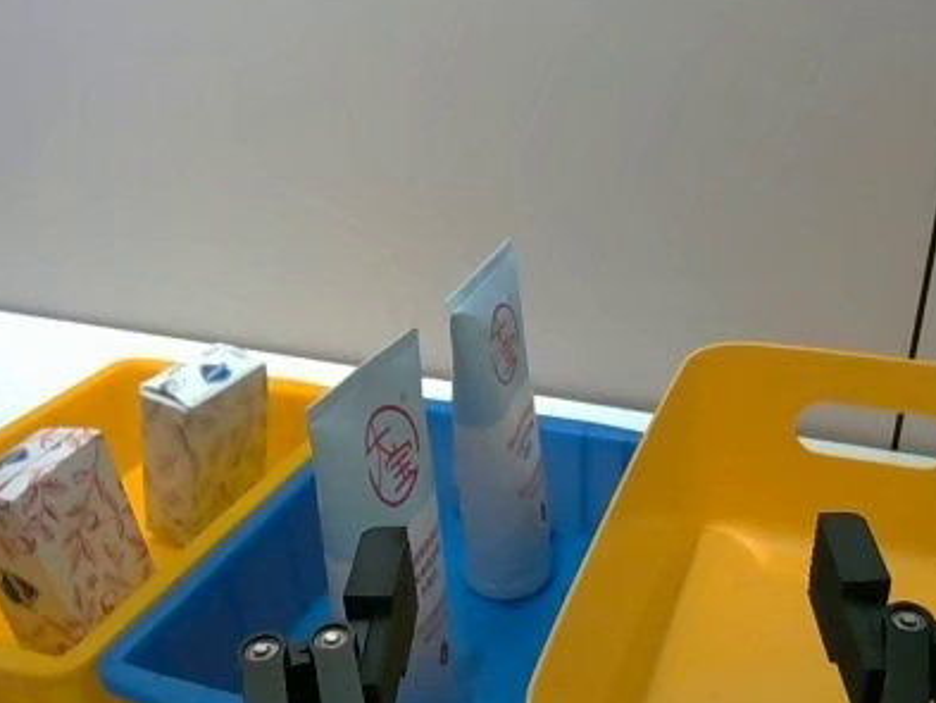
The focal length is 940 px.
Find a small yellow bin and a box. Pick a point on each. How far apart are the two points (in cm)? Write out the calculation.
Small yellow bin: at (684, 635), depth ~ 43.0 cm
Box: at (203, 406), depth ~ 43.5 cm
Difference in the image plane ~ 24.7 cm
Depth difference = 43.5 - 43.0 = 0.5 cm
Total distance = sqrt(difference in the image plane**2 + depth difference**2) = sqrt(24.7**2 + 0.5**2) = 24.7 cm
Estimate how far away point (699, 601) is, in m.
0.448
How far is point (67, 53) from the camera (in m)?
0.620
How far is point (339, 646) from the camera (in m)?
0.153
